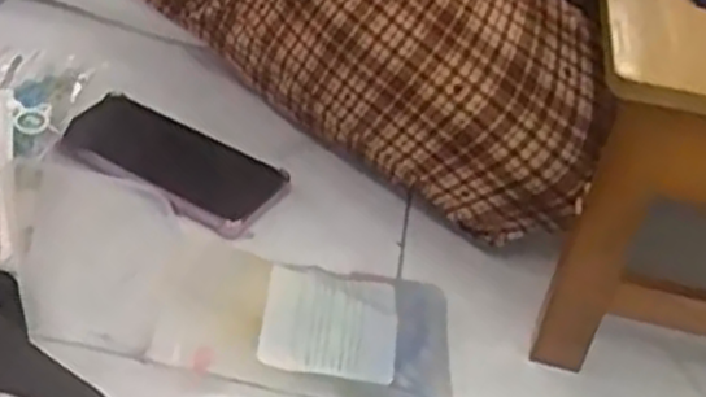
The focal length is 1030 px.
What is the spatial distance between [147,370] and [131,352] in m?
0.015

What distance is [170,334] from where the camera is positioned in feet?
1.992

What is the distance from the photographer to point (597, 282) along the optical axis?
0.622 m

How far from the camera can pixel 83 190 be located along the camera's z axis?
68.2cm

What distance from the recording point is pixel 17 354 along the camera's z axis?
21.73 inches

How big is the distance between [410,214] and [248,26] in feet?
0.609

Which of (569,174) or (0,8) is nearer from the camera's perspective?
(569,174)

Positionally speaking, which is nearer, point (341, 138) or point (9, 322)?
point (9, 322)

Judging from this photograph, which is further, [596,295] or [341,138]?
[341,138]

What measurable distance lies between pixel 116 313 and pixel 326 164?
0.762 ft

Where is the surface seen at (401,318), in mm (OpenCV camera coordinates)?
(30, 74, 642)

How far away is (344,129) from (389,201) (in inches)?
2.69

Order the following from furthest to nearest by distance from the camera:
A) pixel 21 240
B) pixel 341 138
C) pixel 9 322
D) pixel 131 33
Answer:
1. pixel 131 33
2. pixel 341 138
3. pixel 21 240
4. pixel 9 322

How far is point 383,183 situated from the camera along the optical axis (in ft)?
2.543

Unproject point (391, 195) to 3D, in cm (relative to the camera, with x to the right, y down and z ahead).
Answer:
(2.8, -0.2, 76.8)

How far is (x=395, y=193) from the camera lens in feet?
2.519

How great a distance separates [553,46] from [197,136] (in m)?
0.277

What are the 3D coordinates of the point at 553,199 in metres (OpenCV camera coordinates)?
(0.127, 0.000, 0.663)

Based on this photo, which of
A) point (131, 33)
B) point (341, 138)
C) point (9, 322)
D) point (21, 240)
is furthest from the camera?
point (131, 33)

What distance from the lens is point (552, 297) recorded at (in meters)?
0.641

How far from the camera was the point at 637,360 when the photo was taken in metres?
0.662

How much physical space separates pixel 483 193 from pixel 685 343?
16.0cm

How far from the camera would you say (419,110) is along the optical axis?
2.232 ft
